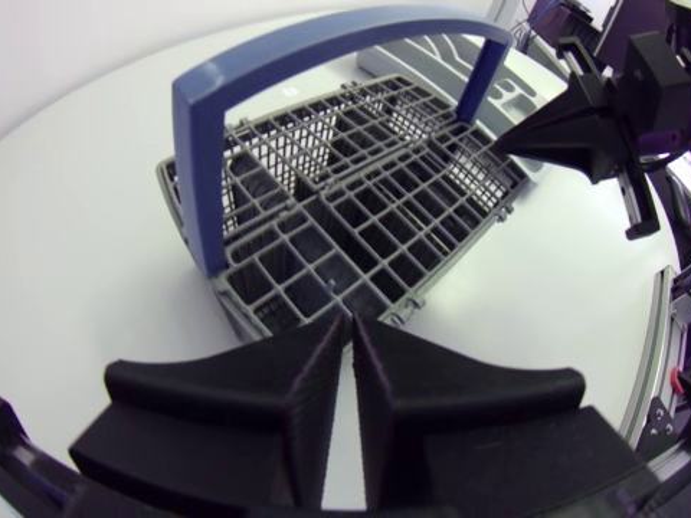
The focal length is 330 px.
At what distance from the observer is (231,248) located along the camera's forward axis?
0.142 meters

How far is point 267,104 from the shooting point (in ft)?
1.241

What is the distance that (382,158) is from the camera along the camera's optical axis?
7.47 inches

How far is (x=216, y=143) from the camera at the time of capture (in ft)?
0.283

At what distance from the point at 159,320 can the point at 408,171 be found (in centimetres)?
22.1

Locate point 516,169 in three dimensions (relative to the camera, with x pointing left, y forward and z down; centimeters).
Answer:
(-12.8, 21.4, -6.6)

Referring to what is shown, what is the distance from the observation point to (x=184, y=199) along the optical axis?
10.6 centimetres

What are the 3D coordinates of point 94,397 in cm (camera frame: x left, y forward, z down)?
(20.2, 18.8, 11.7)

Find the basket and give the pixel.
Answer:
[351,215]

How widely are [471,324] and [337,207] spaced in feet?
0.616

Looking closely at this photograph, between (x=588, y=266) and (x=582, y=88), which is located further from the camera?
(x=588, y=266)

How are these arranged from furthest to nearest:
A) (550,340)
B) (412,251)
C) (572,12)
(572,12) > (550,340) > (412,251)

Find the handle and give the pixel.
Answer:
(321, 51)

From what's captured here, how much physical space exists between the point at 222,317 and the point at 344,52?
0.218 m

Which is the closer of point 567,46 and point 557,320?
point 567,46

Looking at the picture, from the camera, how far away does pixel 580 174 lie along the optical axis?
0.458 metres

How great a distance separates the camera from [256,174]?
0.173 metres

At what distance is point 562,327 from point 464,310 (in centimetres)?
13.2

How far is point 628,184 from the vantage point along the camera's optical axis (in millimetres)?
147
